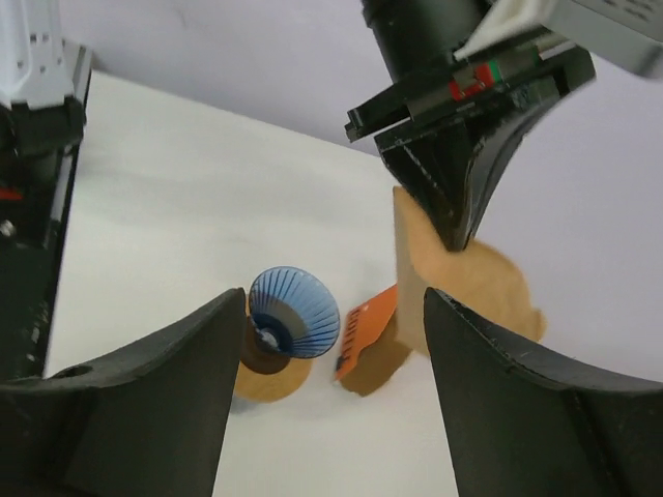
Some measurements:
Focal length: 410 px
Camera-to-spot at [627, 200] range? I need it in inches. Just the number.
Answer: 24.8
Camera-to-spot at [210, 76] range? I need it in inches. Just the number.
Answer: 30.4
Camera-to-spot at [499, 398] range? I need it in inches. Just the number.
Answer: 3.2
Camera-to-spot at [121, 25] range? I need it in inches. Just the number.
Answer: 26.4
Camera-to-spot at [286, 282] range? I need it in inches. Just the number.
Answer: 15.8
Camera-to-spot at [324, 371] range? I need it in inches. Just the number.
Answer: 22.6
How far would I have to move to get from the spot at [499, 398] to the spot at [210, 76] in a straight line? I need it in inches. Just the number.
Answer: 32.6
depth of the spot at [200, 150]
I need it in inches. Just the number.
Answer: 27.0
